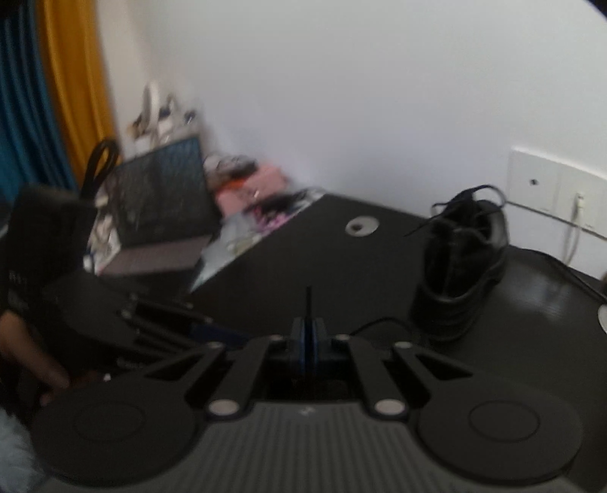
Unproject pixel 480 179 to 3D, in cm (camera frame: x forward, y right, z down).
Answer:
(38.3, 28.4, -12.8)

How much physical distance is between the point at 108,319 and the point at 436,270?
278 millimetres

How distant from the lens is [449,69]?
313mm

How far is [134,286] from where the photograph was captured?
207 mm

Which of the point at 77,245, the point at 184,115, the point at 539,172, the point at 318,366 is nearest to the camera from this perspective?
the point at 318,366

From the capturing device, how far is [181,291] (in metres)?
0.50

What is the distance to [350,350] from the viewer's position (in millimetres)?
86

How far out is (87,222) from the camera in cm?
15.9

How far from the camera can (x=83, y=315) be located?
0.380ft

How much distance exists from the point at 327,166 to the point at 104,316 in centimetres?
57.4

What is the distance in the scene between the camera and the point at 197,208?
0.63 meters

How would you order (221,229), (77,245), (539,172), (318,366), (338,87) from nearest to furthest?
(318,366), (77,245), (539,172), (338,87), (221,229)

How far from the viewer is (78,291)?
5.32 inches

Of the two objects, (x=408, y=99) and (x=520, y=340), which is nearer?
(x=520, y=340)

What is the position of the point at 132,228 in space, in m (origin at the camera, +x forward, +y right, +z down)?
(0.671, -0.480, -0.084)

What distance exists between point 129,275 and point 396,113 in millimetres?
667

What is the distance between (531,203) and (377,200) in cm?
31.7

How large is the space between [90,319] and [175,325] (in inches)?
3.18

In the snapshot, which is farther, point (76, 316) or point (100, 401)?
point (76, 316)

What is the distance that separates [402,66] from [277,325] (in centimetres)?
45.1

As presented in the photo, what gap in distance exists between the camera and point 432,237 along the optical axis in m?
0.26

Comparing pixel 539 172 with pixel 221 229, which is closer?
pixel 539 172

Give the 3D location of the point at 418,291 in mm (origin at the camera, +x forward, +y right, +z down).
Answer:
(308, 131, 38)
